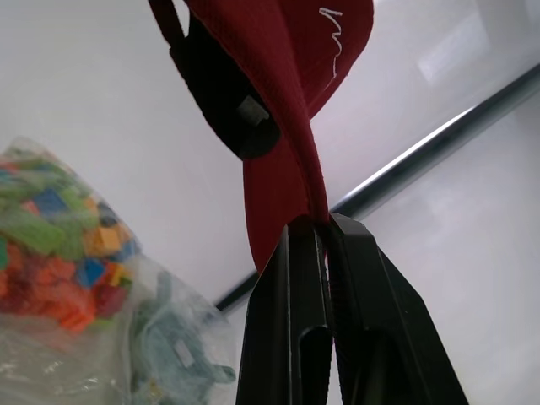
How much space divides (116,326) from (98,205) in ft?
0.624

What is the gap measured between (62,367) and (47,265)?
0.378ft

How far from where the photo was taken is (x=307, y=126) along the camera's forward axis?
0.080m

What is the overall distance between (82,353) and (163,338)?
0.454 ft

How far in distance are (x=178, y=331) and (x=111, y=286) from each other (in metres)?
0.145

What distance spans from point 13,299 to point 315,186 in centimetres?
38.7

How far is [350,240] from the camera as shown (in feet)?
0.250

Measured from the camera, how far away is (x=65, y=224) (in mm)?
431

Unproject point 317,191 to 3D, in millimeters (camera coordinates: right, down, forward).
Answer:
(13, -3, 88)

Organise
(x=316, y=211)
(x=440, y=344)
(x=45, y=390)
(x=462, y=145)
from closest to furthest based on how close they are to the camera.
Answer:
(x=440, y=344) → (x=316, y=211) → (x=45, y=390) → (x=462, y=145)

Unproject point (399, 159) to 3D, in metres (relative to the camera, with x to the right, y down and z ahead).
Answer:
(0.319, -0.102, 0.803)

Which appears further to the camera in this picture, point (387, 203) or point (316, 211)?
point (387, 203)

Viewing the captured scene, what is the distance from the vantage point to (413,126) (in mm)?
777

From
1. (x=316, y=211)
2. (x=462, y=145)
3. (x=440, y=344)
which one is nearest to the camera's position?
(x=440, y=344)

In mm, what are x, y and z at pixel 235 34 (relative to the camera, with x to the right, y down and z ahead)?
(-7, -35, 70)

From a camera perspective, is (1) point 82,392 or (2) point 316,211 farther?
(1) point 82,392

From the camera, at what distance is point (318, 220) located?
0.090 meters

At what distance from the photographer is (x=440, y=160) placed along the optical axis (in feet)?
2.584

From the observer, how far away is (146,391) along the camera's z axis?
0.407 meters

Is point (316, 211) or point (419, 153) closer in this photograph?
point (316, 211)

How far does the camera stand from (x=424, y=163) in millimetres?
791

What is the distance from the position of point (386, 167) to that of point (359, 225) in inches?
30.53

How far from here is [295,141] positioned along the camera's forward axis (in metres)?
0.080
